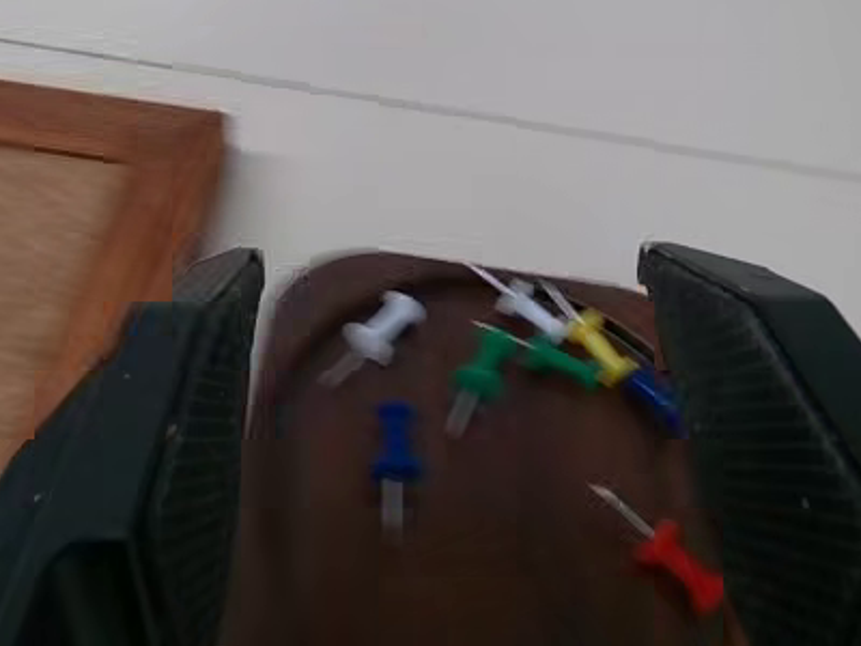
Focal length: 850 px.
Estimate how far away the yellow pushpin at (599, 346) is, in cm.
17.3
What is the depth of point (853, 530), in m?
0.06
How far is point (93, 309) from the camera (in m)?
0.16
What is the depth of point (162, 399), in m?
0.07
